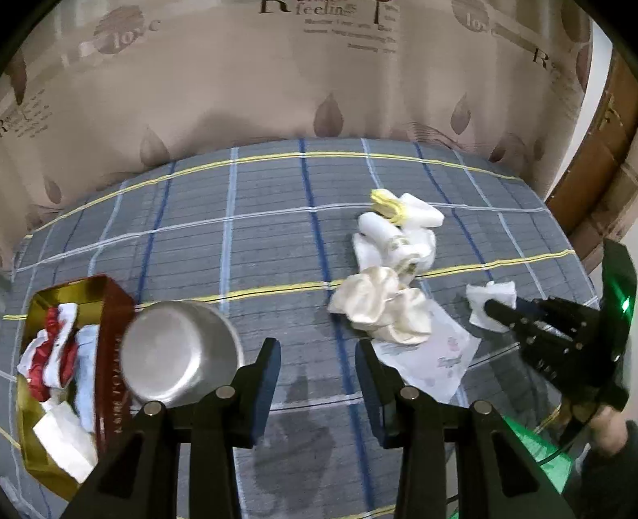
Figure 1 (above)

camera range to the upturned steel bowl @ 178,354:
15.6 cm
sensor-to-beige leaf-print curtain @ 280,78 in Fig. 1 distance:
28.6 cm
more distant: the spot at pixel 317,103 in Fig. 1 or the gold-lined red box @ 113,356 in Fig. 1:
the spot at pixel 317,103 in Fig. 1
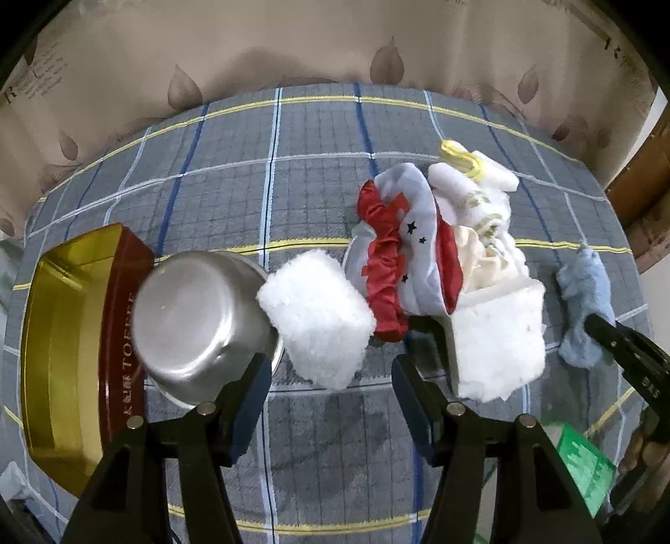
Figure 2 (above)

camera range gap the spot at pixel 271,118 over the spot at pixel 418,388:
17.5 cm
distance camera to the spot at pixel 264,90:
26.6 cm
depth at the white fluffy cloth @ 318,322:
13.1 cm
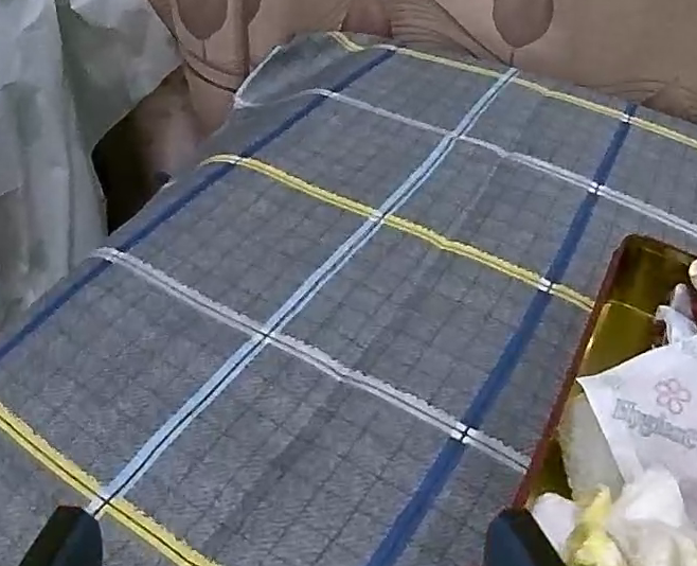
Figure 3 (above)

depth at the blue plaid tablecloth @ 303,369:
29.3 cm
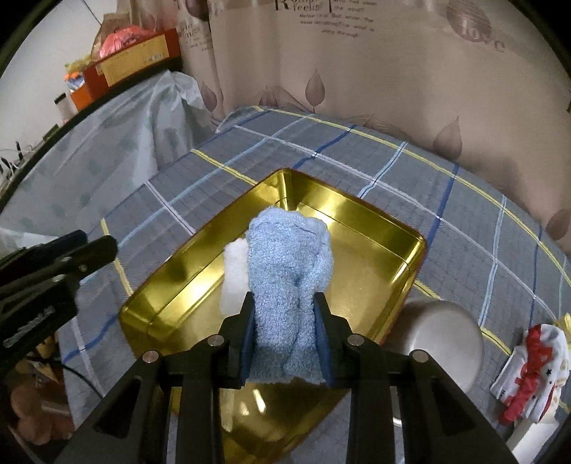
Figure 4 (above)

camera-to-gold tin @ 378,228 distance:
20.4 cm
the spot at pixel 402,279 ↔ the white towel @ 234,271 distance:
15.7 cm
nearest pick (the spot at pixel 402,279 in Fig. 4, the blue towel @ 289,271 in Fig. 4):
the blue towel @ 289,271 in Fig. 4
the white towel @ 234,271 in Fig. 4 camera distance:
17.4 cm
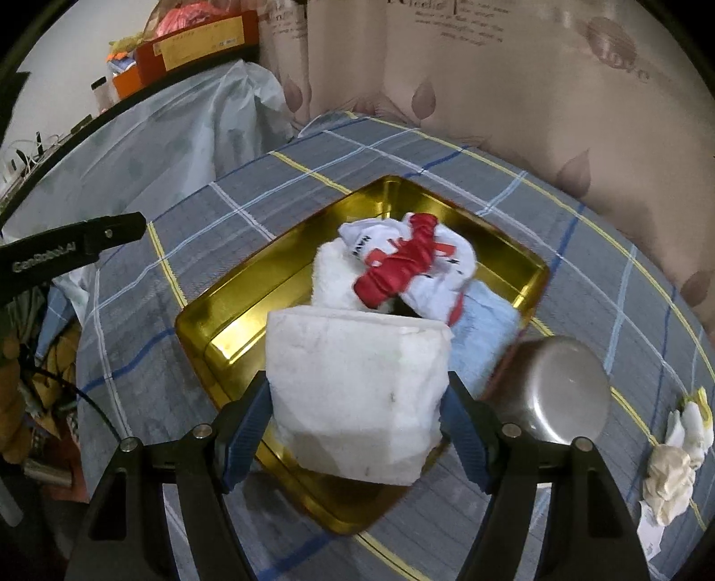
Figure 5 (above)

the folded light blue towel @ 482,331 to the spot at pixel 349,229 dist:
10.9 cm
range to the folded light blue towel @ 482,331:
16.5 cm
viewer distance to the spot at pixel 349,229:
17.1 cm
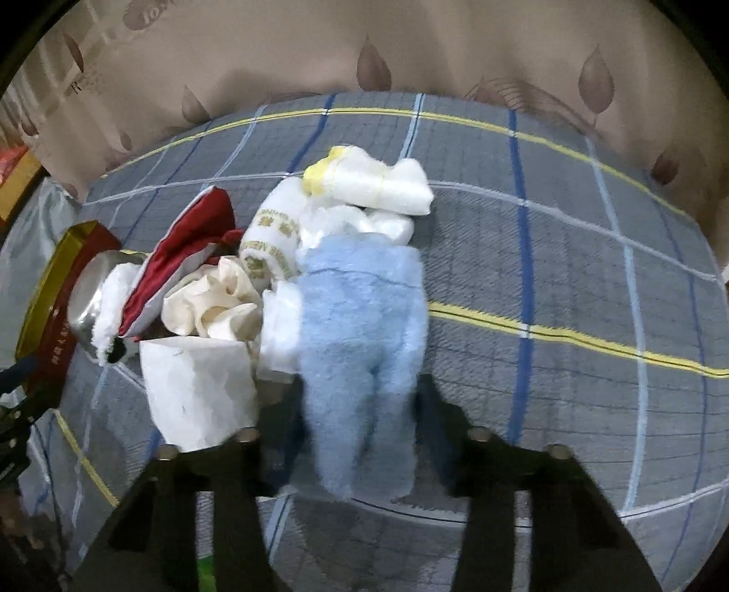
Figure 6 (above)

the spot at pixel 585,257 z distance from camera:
15.9 cm
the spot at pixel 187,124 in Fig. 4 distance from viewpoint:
67.3 cm
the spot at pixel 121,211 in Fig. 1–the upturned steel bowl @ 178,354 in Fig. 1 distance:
28.8 cm
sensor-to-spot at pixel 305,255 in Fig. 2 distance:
14.2 cm
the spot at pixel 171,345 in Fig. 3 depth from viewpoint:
30.0 cm
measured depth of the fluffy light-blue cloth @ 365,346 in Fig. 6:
10.2 cm
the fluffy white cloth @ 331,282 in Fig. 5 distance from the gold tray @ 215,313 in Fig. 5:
9.3 cm
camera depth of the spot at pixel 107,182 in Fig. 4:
55.9 cm
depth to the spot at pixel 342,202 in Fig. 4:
21.7 cm
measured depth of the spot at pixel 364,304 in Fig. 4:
18.7 cm
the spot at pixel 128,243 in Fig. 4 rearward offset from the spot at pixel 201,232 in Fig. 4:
6.3 cm
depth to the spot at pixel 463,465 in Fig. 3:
26.0 cm
